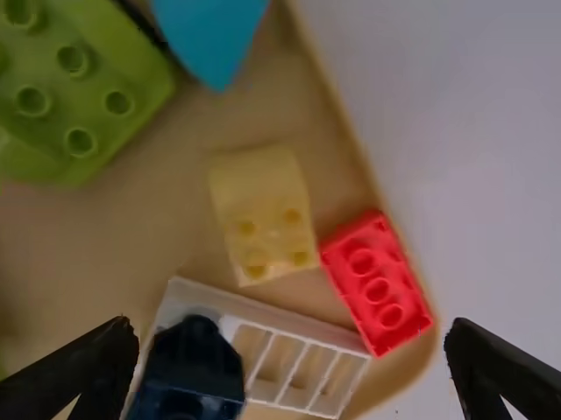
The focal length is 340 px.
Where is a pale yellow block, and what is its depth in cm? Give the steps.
Pixel: (264, 215)
Opposite edges: (248, 149), (279, 277)
Span in pixels = sqrt((279 - 248)^2 + (277 - 149)^2) = 132 px
Actual span ≈ 5.2 cm
Depth = focal length * actual span / span in pixels = 340 * 5.2 / 132 = 13.4 cm
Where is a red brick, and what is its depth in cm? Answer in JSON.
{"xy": [377, 283], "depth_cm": 15.8}
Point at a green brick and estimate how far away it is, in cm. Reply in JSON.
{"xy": [74, 97], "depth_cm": 10.2}
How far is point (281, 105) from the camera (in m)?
0.13
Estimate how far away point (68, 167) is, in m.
0.11
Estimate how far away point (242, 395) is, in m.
0.12
